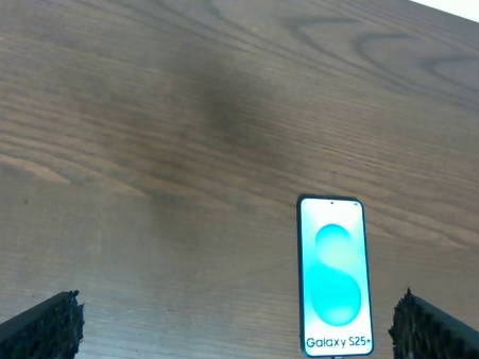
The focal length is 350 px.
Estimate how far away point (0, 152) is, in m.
0.314
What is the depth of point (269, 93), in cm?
40.0
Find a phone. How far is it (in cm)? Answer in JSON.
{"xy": [336, 314], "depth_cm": 34.2}
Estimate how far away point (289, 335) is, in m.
0.334
